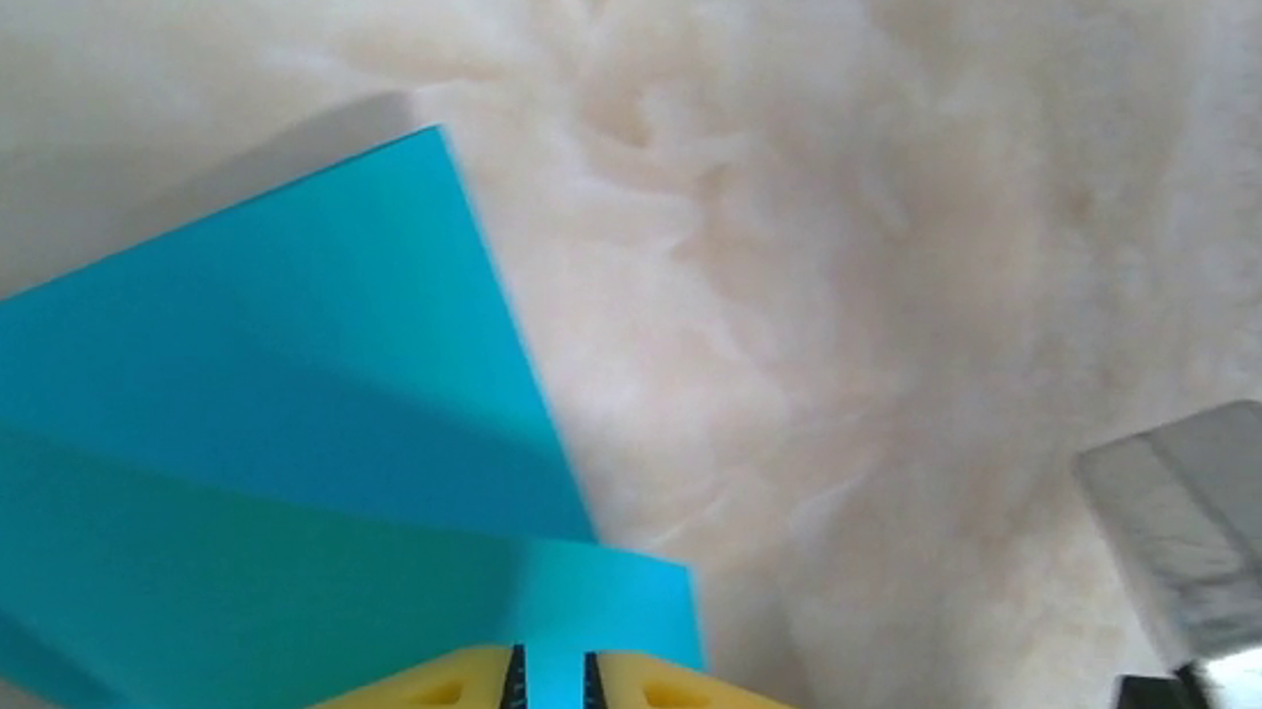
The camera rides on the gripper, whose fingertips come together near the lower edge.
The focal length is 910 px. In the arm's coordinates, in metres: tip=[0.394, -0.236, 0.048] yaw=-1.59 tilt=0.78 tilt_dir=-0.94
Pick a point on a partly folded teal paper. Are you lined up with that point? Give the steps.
Partly folded teal paper: pixel (267, 423)
Spot straight below the gripper: (416, 626)
Offset right in the image ≈ -0.021 m
Offset up in the image ≈ 0.028 m
Image right, in the arm's axes = (cos(yaw), sin(yaw)) = (cos(-1.59), sin(-1.59)) = (-0.019, -1.000)
Image up, in the arm's axes = (-sin(yaw), cos(yaw)) = (1.000, -0.019)
Move = offset right · image right + offset up · image up = -0.021 · (-0.019, -1.000) + 0.028 · (1.000, -0.019) = (0.028, 0.020) m
Goal = tip + move = (0.394, -0.236) + (0.028, 0.020) = (0.422, -0.216) m
Distance to move = √(0.028² + 0.020²) = 0.034 m
Lined up (within 0.02 m)? 0.034 ≥ 0.02, so no
